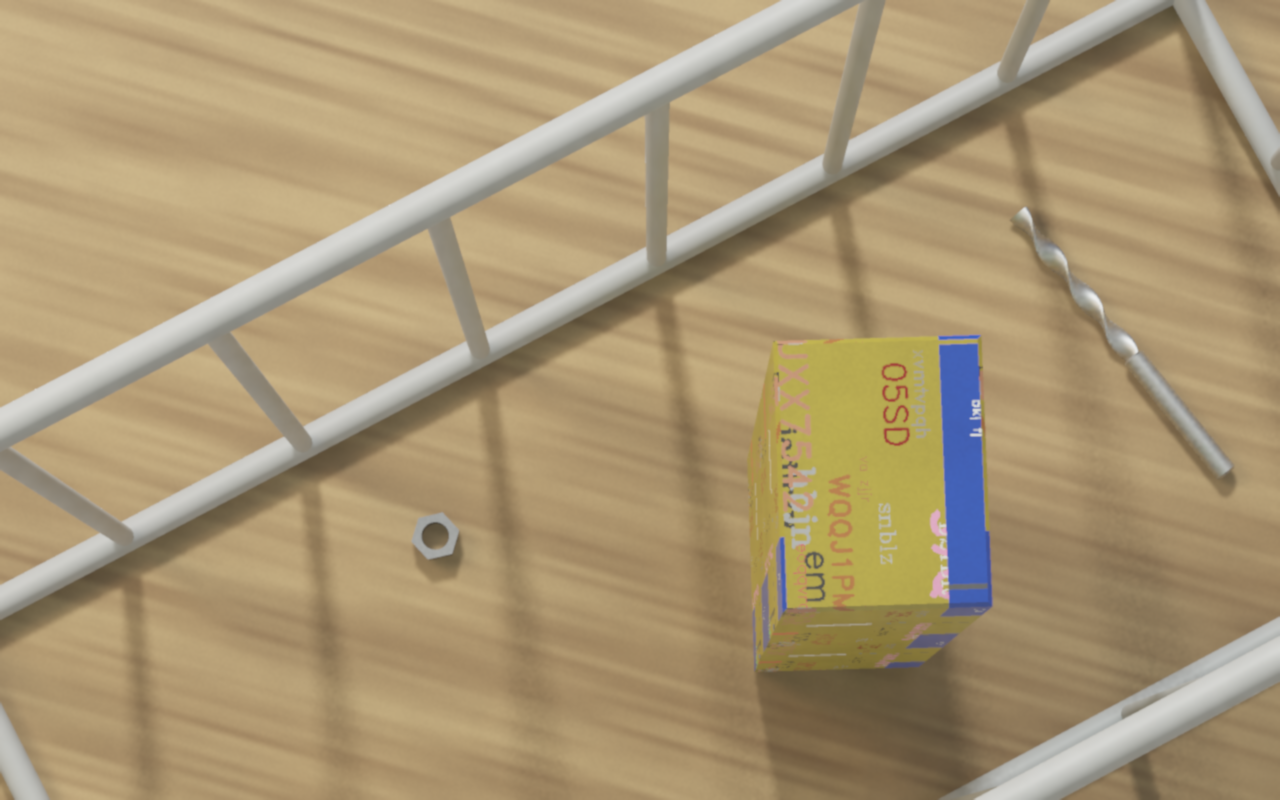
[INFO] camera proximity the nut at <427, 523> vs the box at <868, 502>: box
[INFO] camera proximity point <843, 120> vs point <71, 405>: point <71, 405>
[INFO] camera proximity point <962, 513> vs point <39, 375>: point <962, 513>
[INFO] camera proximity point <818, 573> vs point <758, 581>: point <818, 573>
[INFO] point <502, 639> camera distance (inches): 35
